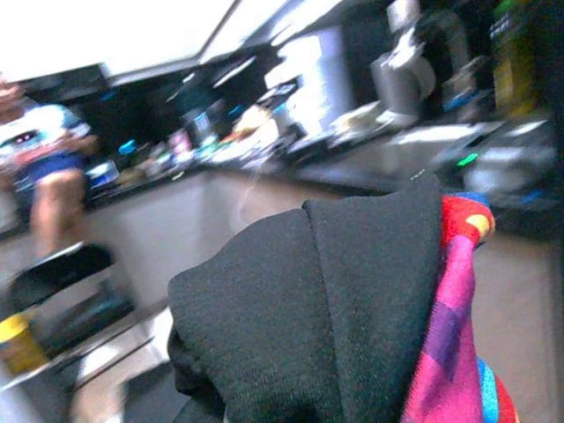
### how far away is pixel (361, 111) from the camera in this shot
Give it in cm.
132.5

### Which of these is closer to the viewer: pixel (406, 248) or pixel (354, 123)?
pixel (406, 248)

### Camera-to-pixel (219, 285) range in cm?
7.4

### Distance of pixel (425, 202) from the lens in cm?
8.1

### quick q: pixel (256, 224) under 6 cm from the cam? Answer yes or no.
No.

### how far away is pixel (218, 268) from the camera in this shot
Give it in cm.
8.0

